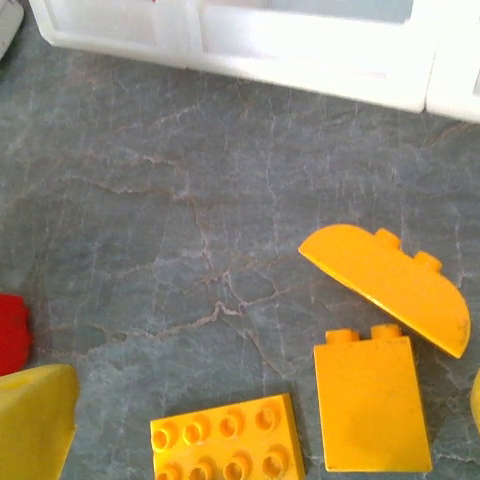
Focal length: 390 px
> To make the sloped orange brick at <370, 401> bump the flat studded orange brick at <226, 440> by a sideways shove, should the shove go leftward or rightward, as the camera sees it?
leftward
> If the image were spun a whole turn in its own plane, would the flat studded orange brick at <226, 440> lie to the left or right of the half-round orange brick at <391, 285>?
left
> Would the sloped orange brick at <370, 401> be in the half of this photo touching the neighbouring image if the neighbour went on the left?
no
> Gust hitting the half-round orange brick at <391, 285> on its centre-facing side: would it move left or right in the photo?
right
